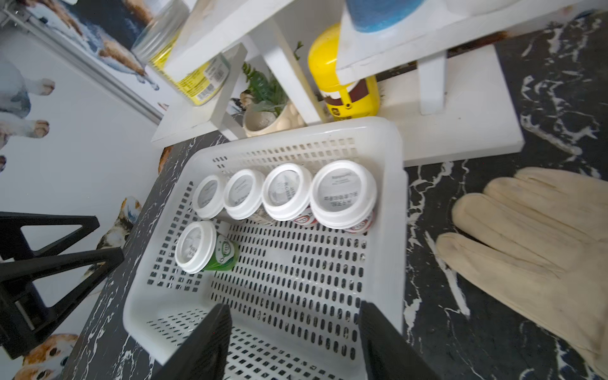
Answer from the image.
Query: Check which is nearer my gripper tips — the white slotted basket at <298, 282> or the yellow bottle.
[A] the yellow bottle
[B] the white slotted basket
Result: B
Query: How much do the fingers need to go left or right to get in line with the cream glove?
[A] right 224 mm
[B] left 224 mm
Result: A
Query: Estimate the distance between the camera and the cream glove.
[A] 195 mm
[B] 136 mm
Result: A
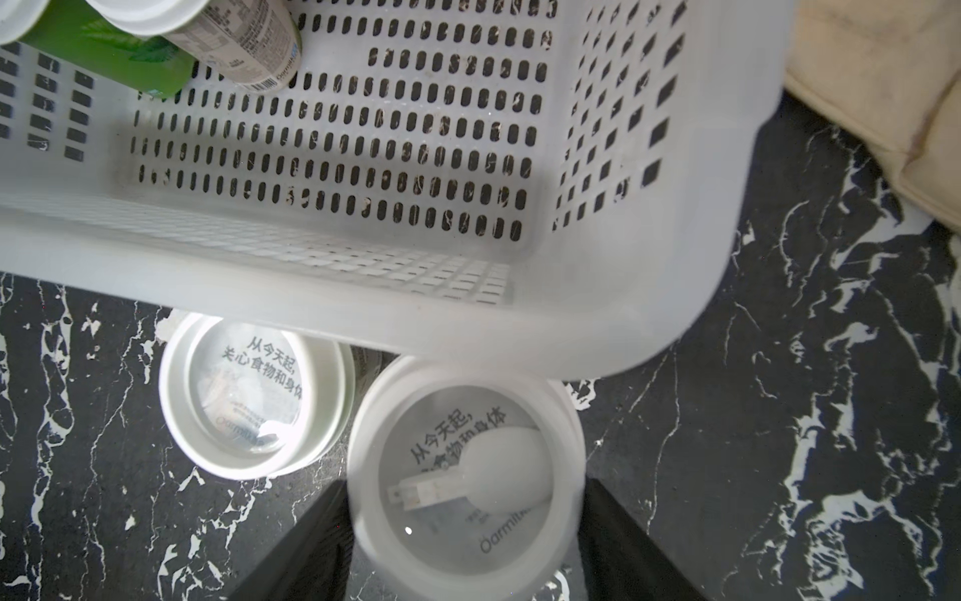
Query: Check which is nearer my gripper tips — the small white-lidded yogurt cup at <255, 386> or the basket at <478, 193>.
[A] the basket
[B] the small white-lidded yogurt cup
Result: B
